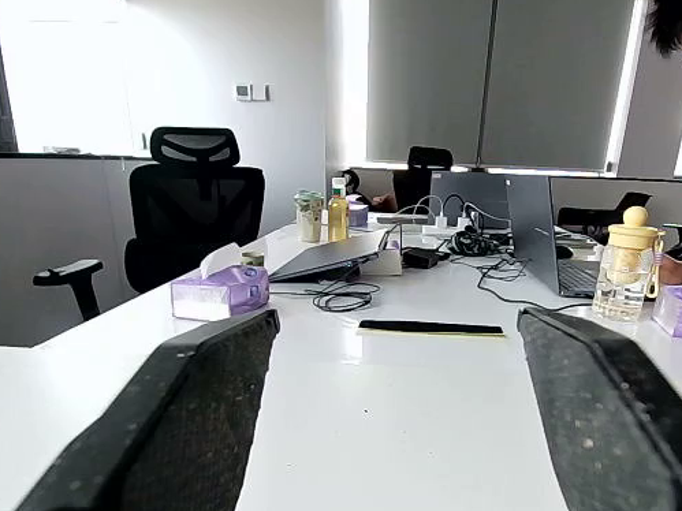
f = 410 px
The overall length of the bottle at (x=629, y=265) works out to 181 mm.
